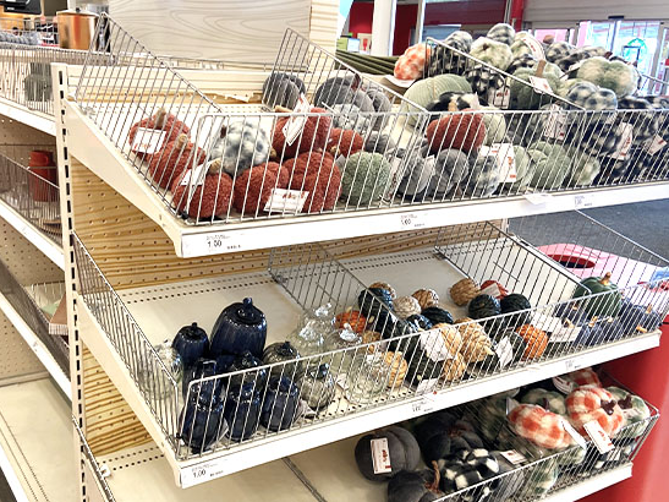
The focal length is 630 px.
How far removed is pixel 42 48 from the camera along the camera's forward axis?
180 cm

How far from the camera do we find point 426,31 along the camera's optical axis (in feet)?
46.7

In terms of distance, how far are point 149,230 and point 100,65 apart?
15.2 inches

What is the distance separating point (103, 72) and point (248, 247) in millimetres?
644

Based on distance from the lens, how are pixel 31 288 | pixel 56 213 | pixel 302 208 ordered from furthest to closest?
pixel 31 288 → pixel 56 213 → pixel 302 208

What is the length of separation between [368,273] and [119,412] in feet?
2.52

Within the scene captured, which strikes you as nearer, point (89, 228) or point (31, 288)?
point (89, 228)

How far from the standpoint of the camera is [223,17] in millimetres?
1846

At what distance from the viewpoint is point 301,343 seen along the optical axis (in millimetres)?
1386

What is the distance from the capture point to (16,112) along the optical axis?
5.48ft

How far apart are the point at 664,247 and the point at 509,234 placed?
4.17 metres

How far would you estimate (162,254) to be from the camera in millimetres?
1574

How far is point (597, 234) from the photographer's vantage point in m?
5.87

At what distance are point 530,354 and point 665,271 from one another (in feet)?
2.32

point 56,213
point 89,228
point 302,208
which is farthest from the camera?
point 56,213

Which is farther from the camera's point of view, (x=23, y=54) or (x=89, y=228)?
(x=23, y=54)

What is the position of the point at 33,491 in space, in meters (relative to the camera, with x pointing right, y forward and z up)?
(-0.88, 1.87, -0.70)

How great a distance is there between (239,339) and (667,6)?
10.2 m

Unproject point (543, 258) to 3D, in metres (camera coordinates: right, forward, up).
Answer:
(0.66, 1.98, -0.03)

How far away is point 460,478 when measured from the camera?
147 centimetres

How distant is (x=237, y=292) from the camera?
5.38ft

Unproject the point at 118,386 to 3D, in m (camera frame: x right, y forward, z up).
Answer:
(-0.43, 1.27, -0.27)

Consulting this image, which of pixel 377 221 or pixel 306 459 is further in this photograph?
pixel 306 459
